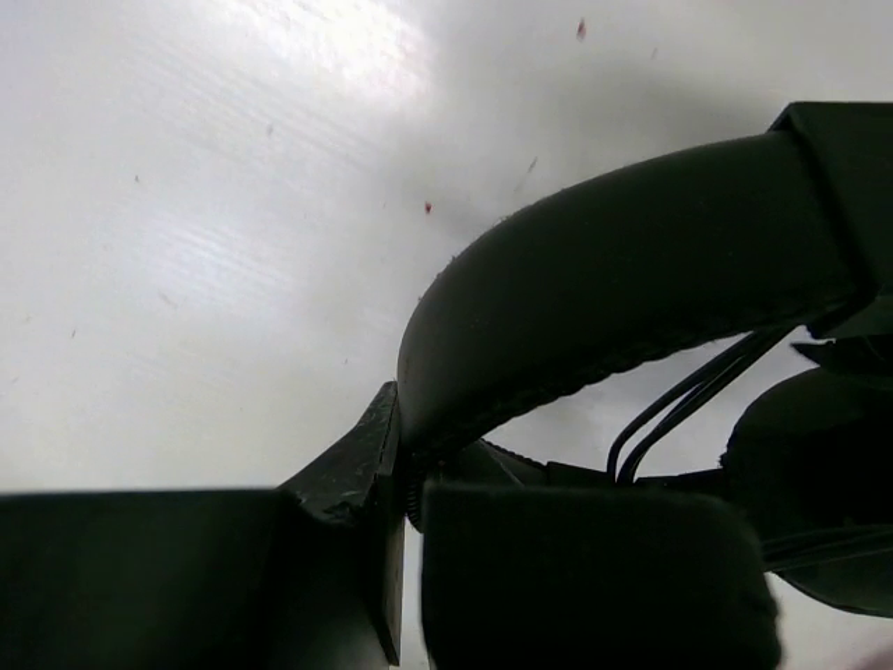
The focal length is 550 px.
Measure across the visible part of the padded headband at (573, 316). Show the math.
Actual span ≈ 7.0 cm
Edges: (399, 402), (829, 191)
Span in pixels = √((829 - 399)² + (402 - 191)²) = 479 px
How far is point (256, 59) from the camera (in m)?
0.218
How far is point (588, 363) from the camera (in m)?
0.071
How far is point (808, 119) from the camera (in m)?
0.071
